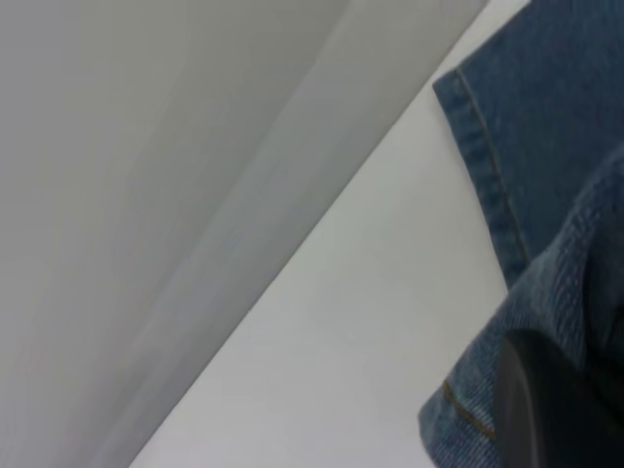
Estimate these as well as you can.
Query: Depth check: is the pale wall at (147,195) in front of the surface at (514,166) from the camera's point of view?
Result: no
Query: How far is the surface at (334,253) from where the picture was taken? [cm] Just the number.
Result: 37.6
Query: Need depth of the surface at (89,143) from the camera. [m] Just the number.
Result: 0.336
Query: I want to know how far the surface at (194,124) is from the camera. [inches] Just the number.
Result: 14.7
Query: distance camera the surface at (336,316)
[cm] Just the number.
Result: 36.9
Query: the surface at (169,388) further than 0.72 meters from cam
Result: no
